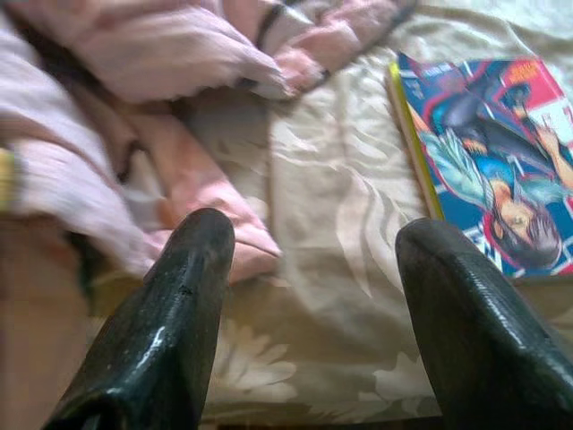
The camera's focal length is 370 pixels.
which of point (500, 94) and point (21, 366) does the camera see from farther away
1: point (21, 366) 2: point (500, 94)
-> 2: point (500, 94)
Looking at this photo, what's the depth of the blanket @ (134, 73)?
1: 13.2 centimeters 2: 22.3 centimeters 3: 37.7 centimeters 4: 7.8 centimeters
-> 2: 22.3 centimeters
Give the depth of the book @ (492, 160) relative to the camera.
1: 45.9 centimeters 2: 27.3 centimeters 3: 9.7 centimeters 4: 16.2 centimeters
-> 2: 27.3 centimeters
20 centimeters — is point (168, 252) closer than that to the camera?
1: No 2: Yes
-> 2: Yes
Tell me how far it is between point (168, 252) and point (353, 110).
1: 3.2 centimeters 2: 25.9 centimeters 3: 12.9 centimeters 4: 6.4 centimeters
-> 2: 25.9 centimeters
